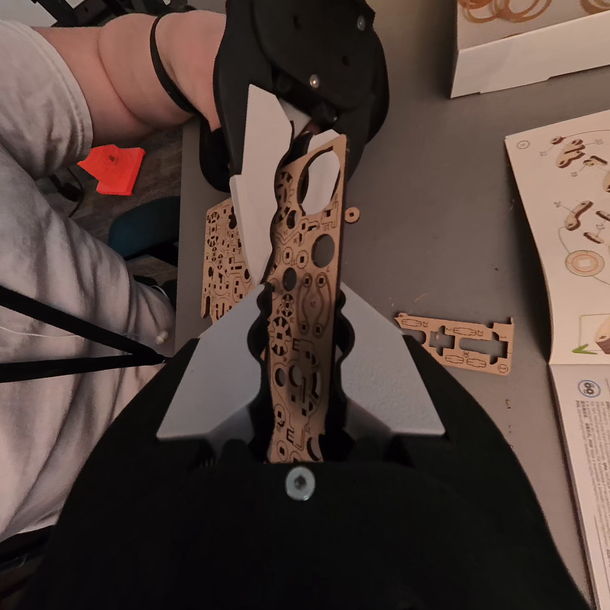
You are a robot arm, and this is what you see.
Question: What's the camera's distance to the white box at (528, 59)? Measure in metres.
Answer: The white box at (528, 59) sits about 0.159m away.

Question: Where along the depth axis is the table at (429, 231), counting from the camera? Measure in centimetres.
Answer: The depth is 18.1cm.

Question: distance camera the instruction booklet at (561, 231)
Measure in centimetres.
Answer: It's about 14.4cm away.

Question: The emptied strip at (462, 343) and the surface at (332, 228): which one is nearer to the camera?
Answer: The nearer one is the surface at (332, 228).

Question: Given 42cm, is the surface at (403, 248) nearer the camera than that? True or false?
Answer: True

